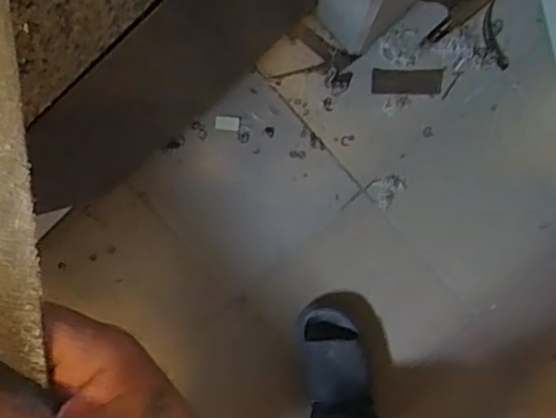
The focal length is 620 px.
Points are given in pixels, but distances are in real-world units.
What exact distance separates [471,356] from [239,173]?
52.7 centimetres

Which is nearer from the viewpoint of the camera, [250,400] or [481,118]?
[481,118]

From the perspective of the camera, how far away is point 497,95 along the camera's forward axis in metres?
1.050

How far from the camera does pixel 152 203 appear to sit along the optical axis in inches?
43.16

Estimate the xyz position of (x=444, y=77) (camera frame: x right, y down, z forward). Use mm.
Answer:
(282, -221, 1044)

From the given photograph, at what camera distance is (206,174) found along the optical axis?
1.089 m

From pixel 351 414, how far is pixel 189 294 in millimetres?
374

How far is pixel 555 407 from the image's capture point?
1.096 metres

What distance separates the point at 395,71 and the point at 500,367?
0.557m

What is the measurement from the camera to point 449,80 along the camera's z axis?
3.441 feet

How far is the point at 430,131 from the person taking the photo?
106.5cm

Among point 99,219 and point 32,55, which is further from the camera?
point 99,219

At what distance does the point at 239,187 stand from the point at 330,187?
0.160 meters

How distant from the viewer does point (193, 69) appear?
3.415 feet

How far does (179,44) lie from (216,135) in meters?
0.164

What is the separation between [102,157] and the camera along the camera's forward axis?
1.037 metres

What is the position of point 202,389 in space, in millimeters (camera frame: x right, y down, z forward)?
(-143, 341, 1163)

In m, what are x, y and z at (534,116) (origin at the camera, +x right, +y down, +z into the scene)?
(0.432, -0.156, 1.043)

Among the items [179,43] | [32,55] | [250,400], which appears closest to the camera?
[32,55]

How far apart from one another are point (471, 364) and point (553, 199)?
326mm

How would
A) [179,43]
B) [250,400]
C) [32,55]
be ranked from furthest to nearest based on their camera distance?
[250,400] → [179,43] → [32,55]

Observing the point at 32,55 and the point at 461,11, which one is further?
the point at 461,11

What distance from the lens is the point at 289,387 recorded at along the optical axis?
112.7 centimetres
